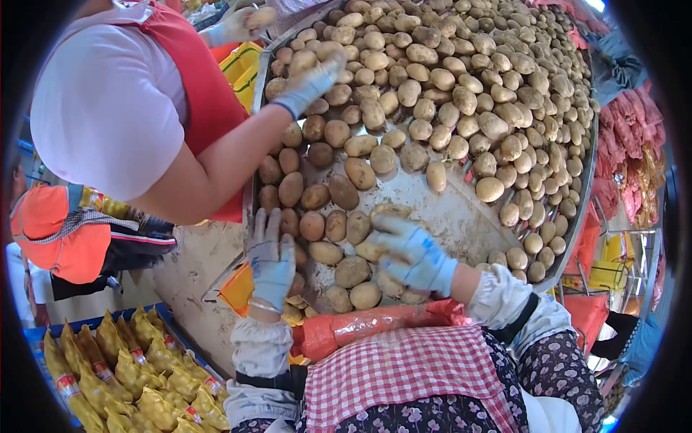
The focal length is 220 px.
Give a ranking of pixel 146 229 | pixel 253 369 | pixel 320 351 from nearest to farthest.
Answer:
1. pixel 253 369
2. pixel 320 351
3. pixel 146 229

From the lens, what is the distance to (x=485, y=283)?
266mm

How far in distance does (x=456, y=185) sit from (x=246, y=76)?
0.70 metres

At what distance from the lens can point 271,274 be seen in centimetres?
33.9

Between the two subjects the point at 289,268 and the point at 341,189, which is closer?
the point at 289,268

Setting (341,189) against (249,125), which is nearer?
(249,125)

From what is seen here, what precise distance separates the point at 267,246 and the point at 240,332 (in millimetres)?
153

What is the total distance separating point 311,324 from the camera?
0.39 metres

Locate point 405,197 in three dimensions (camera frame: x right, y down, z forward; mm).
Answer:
(133, -53, 452)

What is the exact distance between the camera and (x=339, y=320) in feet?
1.28

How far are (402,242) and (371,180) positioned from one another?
6.54 inches

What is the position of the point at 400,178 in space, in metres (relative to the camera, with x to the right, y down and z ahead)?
(0.123, -0.094, 0.455)

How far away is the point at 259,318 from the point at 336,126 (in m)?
0.39

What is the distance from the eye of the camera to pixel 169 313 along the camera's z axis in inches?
45.39

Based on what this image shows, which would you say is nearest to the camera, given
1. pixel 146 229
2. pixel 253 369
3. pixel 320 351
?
pixel 253 369

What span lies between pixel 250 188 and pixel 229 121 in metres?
0.14

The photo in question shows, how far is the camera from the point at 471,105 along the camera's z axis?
35.7cm

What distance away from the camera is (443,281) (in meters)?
0.29

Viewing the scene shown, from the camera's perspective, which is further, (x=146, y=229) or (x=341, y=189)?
(x=146, y=229)

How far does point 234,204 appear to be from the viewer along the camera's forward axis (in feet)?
1.64

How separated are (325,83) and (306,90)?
45 millimetres

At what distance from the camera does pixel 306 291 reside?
46.3 cm

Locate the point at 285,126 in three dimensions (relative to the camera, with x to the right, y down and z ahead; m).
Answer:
(-0.088, -0.147, 0.309)
